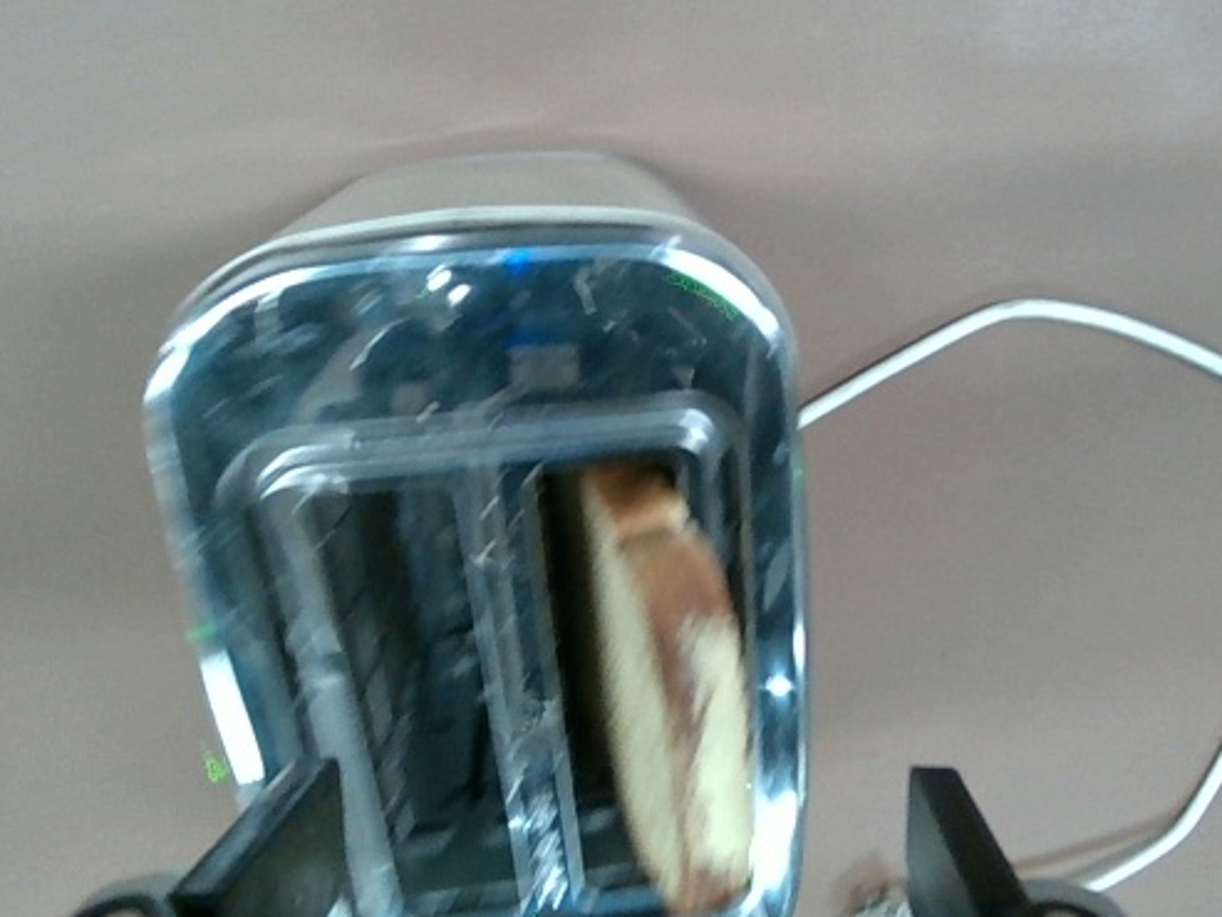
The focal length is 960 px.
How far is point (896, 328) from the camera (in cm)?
42.0
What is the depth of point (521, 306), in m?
0.212
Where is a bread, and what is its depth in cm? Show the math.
Location: (670, 719)
Edge pixels: (634, 459), (705, 912)
Span in the image = sqrt((705 - 634)**2 + (912 - 459)**2) = 459 px
Actual span ~ 10.9 cm
Depth = focal length * actual span / span in the image = 960 * 10.9 / 459 = 22.8 cm
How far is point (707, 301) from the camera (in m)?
0.220
